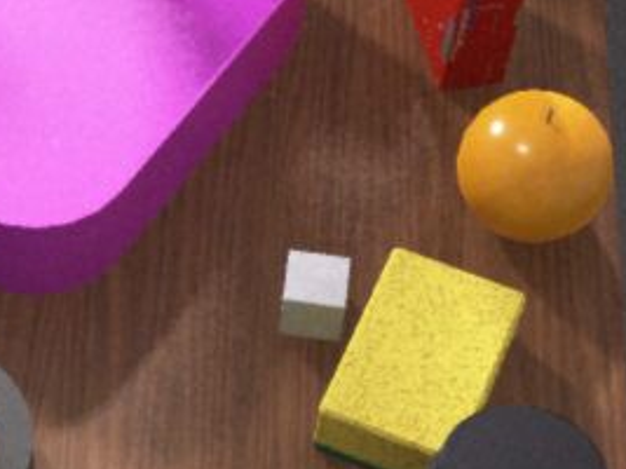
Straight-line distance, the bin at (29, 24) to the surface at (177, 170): 13cm.
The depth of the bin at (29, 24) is 112cm.
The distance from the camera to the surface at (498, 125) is 103cm.
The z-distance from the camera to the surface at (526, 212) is 103cm.
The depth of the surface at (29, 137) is 108cm.
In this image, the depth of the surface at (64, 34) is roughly 112cm.
